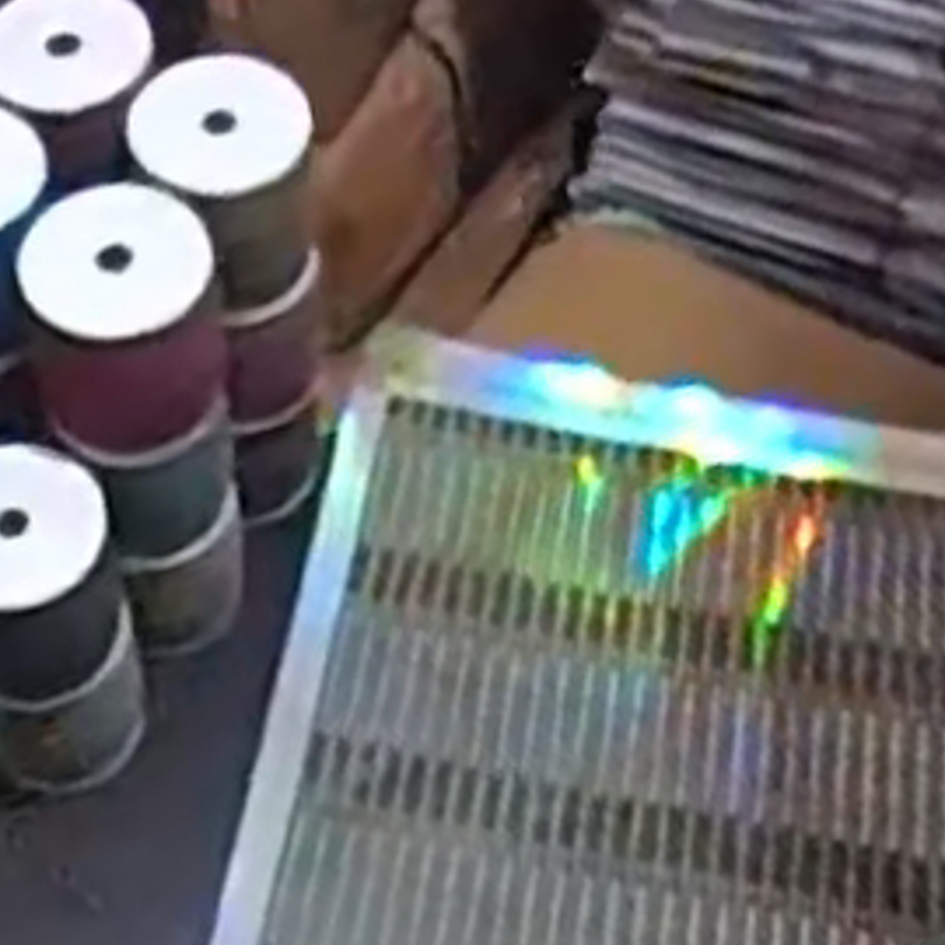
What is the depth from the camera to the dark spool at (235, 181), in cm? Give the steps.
Opposite edges: (229, 53), (230, 311)
Physical span across the line of sight ≈ 8.1 cm
Span in the image = √((230 − 229)² + (311 − 53)²) = 258 px
Focal length ≈ 2020 px
Distance = focal length × physical span ÷ span in the image = 2020 × 8.1 ÷ 258 = 63.4 cm
